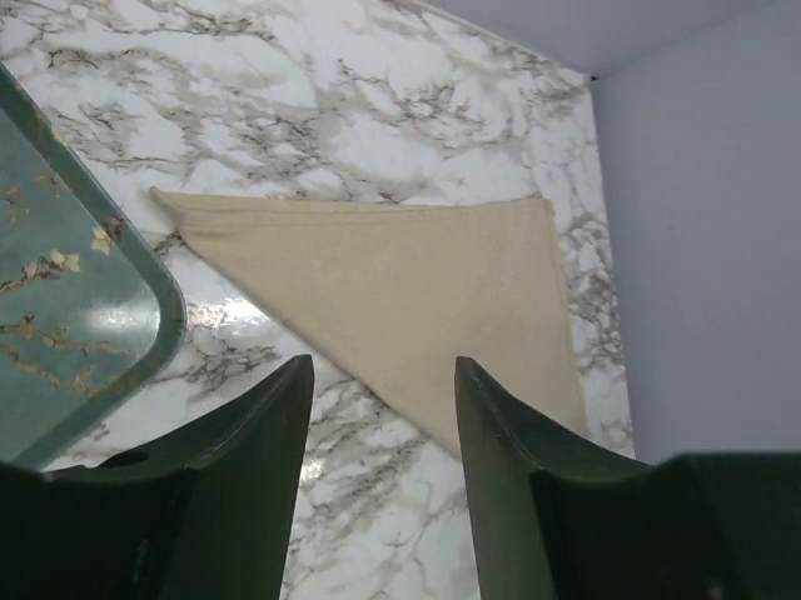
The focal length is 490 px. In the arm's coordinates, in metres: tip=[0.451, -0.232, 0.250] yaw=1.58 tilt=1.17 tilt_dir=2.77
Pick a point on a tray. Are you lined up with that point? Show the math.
Tray: at (93, 318)
Going straight down, the gripper lands at: (166, 373)
Gap right in the image ≈ -0.045 m
Gap up in the image ≈ 0.032 m
Image right, in the arm's axes = (cos(yaw), sin(yaw)) = (cos(1.58), sin(1.58)) = (-0.009, 1.000)
Image up, in the arm's axes = (-sin(yaw), cos(yaw)) = (-1.000, -0.009)
Move = gap right × image right + gap up × image up = -0.045 × (-0.009, 1.000) + 0.032 × (-1.000, -0.009) = (-0.032, -0.045) m
Target = tip + move = (0.451, -0.232) + (-0.032, -0.045) = (0.419, -0.277) m
Distance to move = √((-0.032)² + (-0.045)²) = 0.055 m
Lined up (within 0.02 m)? 0.055 ≥ 0.02, so no
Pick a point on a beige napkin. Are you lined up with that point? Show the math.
Beige napkin: at (396, 290)
Going straight down, the gripper lands at: (166, 373)
Gap right in the image ≈ 0.193 m
Gap up in the image ≈ 0.077 m
Image right, in the arm's axes = (cos(yaw), sin(yaw)) = (cos(1.58), sin(1.58)) = (-0.009, 1.000)
Image up, in the arm's axes = (-sin(yaw), cos(yaw)) = (-1.000, -0.009)
Move = gap right × image right + gap up × image up = 0.193 × (-0.009, 1.000) + 0.077 × (-1.000, -0.009) = (-0.079, 0.192) m
Target = tip + move = (0.451, -0.232) + (-0.079, 0.192) = (0.372, -0.040) m
Distance to move = √((-0.079)² + 0.192²) = 0.208 m
Lined up (within 0.02 m)? 0.208 ≥ 0.02, so no
